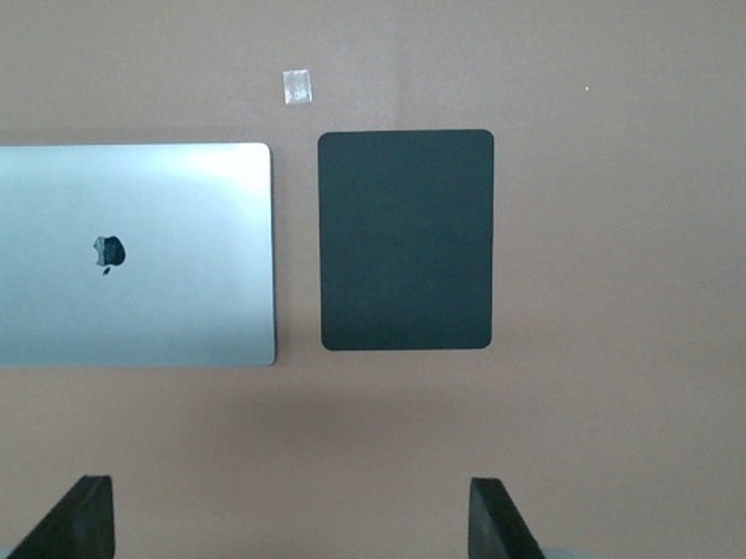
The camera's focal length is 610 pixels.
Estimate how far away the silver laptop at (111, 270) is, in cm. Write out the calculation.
Physical size ≈ 21.0 cm
Edges: (110, 144), (113, 364)
Apparent size = √((113 − 110)² + (364 − 144)²) = 220 px
Depth = focal length × physical size ÷ apparent size = 610 × 21.0 ÷ 220 = 58.2 cm
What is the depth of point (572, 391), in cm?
58.5
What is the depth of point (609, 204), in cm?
56.1
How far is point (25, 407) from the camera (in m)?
0.60
